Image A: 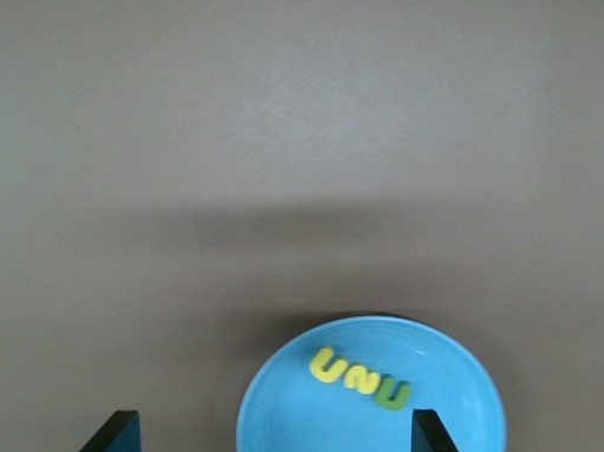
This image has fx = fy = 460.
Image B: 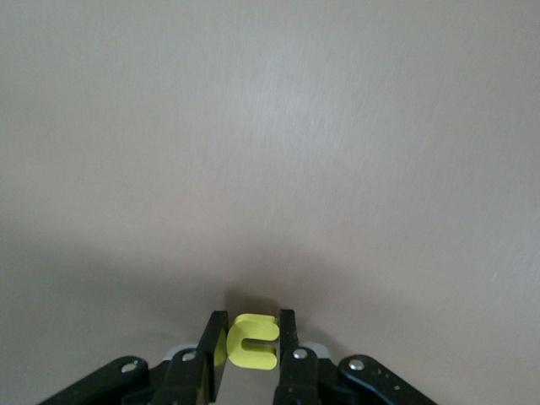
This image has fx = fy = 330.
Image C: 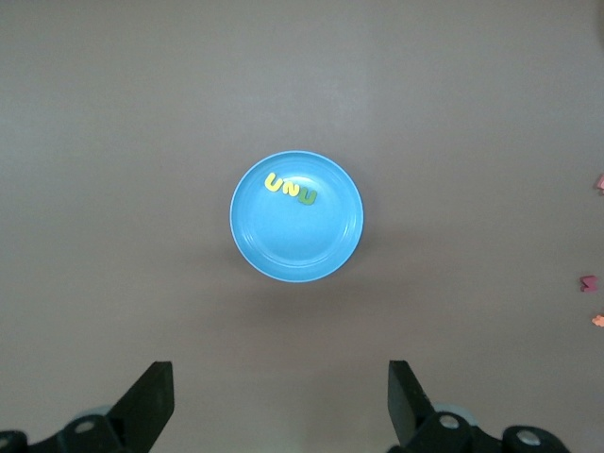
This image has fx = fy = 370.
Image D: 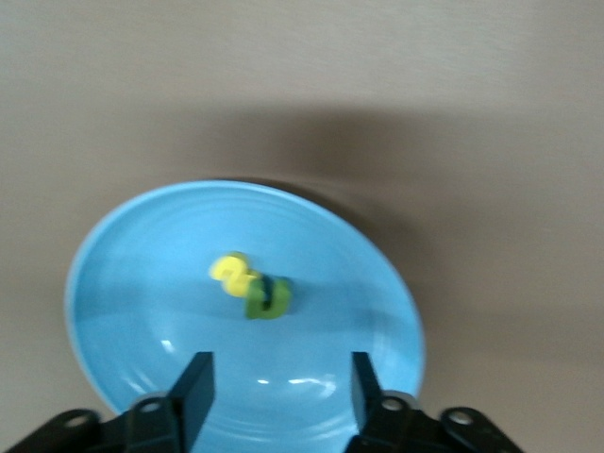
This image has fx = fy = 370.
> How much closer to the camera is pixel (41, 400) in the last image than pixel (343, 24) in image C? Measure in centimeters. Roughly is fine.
25 centimetres
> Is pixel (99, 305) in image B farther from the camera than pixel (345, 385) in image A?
no
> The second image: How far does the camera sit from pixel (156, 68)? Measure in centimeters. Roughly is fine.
about 16 centimetres
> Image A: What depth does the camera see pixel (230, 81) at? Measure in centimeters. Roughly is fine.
about 33 centimetres
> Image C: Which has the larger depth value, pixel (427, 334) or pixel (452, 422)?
pixel (427, 334)
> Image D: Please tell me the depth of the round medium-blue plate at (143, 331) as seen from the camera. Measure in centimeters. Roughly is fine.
about 22 centimetres
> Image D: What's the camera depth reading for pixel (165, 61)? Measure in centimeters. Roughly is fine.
about 17 centimetres
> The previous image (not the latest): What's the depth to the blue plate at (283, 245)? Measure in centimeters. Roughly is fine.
about 57 centimetres
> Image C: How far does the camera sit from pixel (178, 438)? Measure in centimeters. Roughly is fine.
about 64 centimetres
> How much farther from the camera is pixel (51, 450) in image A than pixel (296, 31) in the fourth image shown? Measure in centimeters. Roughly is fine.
20 centimetres
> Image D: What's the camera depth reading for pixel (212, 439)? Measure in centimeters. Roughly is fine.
about 24 centimetres
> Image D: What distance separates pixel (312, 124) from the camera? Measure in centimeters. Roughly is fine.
about 18 centimetres
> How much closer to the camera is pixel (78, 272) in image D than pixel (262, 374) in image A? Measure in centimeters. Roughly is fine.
13 centimetres
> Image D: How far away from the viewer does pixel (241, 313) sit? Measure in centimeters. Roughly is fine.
about 21 centimetres
